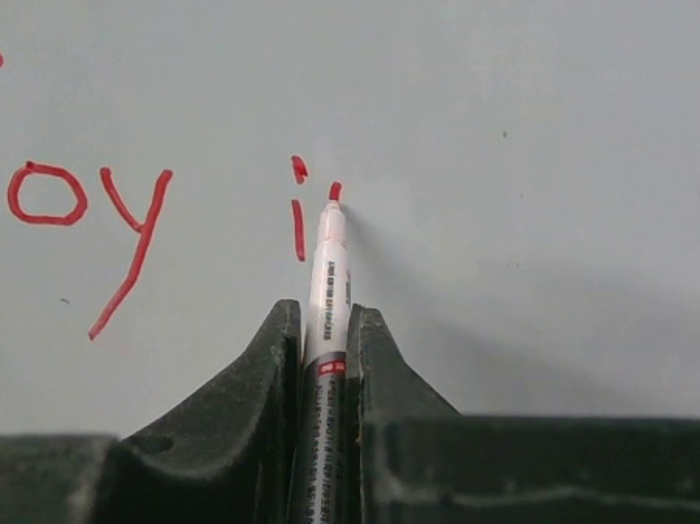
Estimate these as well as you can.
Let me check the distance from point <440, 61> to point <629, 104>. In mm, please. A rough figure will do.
58 millimeters
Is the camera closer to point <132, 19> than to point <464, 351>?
Yes
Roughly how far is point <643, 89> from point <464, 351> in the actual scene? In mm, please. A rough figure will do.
101 millimeters
